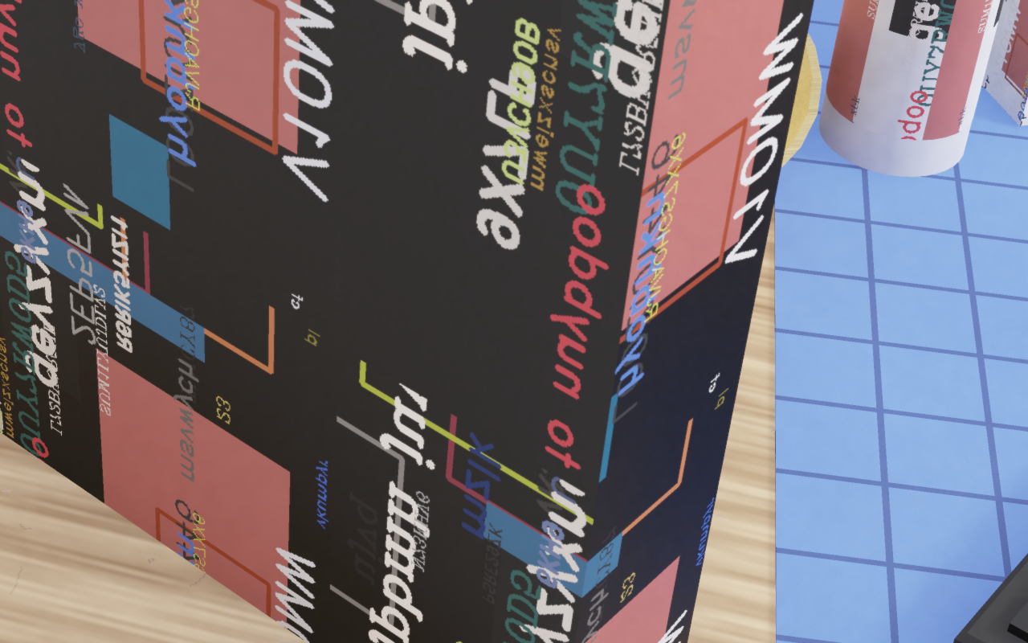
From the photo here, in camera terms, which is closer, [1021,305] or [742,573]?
[742,573]

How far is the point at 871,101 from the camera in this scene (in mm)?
696

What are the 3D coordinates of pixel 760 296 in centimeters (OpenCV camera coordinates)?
(7.7, -0.8, 65.0)

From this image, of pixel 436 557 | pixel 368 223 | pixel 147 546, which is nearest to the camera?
pixel 368 223

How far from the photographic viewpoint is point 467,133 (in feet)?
1.306

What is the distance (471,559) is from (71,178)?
0.133 metres

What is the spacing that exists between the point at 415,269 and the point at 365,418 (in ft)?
0.161

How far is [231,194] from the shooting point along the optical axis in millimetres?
454

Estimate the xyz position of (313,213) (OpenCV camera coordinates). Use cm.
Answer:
(-4.3, -2.3, 43.9)

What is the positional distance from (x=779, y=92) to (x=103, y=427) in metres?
0.217

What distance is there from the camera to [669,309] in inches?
16.14

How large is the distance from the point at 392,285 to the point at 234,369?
0.067 metres

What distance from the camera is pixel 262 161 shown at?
0.442 meters

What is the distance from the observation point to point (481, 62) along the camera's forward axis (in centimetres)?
38.7

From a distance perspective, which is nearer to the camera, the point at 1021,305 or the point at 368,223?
the point at 368,223

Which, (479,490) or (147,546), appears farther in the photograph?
(147,546)

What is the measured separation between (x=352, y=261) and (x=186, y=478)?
108mm

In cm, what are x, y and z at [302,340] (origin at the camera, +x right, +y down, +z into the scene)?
(-4.7, 0.4, 46.3)

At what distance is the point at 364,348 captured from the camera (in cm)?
45.0

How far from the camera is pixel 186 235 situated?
18.60 inches

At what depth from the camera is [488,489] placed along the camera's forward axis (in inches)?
17.51

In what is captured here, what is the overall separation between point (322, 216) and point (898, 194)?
12.34 inches

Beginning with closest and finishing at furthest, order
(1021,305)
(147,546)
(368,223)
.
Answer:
(368,223) < (147,546) < (1021,305)
